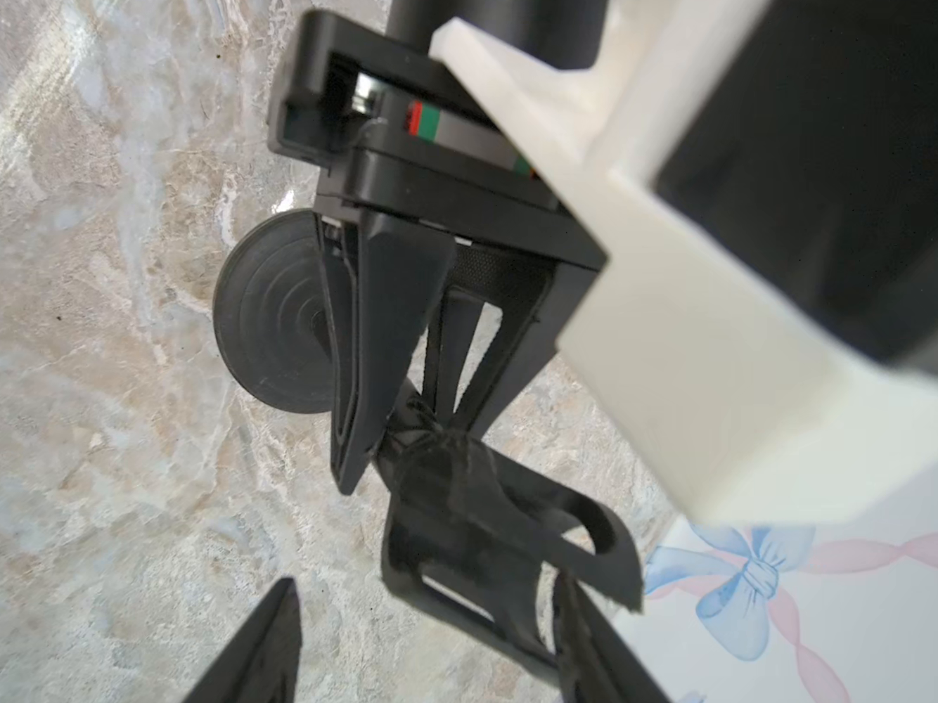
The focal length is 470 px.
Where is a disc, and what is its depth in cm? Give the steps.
Location: (266, 296)
Edge pixels: (260, 224), (279, 408)
Apparent size = √((279 - 260)² + (408 - 224)²) = 185 px
Actual size ≈ 10.2 cm
Distance = focal length × actual size / apparent size = 470 × 10.2 / 185 = 25.9 cm
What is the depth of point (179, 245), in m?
0.248
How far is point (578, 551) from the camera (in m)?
0.093
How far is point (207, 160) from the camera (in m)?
0.241
